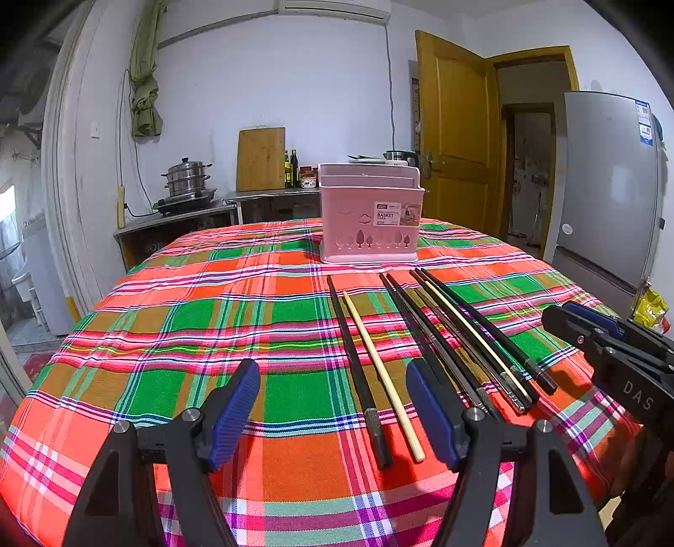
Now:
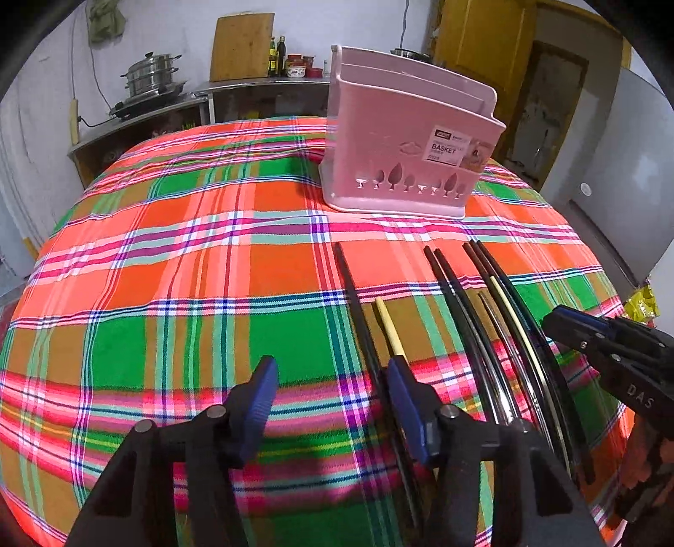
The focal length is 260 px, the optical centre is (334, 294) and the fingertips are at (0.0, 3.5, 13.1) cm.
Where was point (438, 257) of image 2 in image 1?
[388, 278]
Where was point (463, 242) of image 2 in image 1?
[409, 270]
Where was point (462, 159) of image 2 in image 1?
[400, 219]
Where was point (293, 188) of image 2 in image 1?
[302, 255]
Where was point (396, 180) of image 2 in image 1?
[361, 241]
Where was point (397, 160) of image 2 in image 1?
[359, 228]
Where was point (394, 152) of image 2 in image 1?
[356, 224]
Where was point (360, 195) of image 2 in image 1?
[340, 254]
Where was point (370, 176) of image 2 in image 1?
[345, 241]
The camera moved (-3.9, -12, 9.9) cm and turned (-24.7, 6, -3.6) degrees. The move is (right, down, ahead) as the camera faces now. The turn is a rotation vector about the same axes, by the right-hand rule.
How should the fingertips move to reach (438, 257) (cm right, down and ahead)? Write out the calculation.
In image 1: (388, 278)
Lens distortion: small
Without the rotation = (388, 278) rotated by (24.7, -6, 3.6) degrees = (370, 159)
Parallax in y = 159 - 257 = -98 px
Pixels from centre = 159 - 294 = -135 px
Depth = (focal length * move down - pixels from centre * move ahead) / parallax = (260 * (-12) - (-135) * 9.9) / (-98) = (-3120 - (-1336.5)) / (-98) = -1783.5 / (-98) = 18.2 cm
Right of the camera ~ 7.8 cm
Down from the camera ~ -2.8 cm
From the fingertips = (right, down, depth) - fingertips = (7.8, -2.8, 18.2) - (0.0, 3.5, 13.1) = (7.8, -6.3, 5.1) cm
Between the fingers? no
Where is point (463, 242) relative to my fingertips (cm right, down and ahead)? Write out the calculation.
In image 1: (409, 270)
Lens distortion: too large to triangulate
Depth ~ 20.5 cm
Right of the camera ~ 11.4 cm
Down from the camera ~ -4.6 cm
From the fingertips = (right, down, depth) - fingertips = (11.4, -4.6, 20.5) - (0.0, 3.5, 13.1) = (11.4, -8.1, 7.4) cm
Between the fingers? no
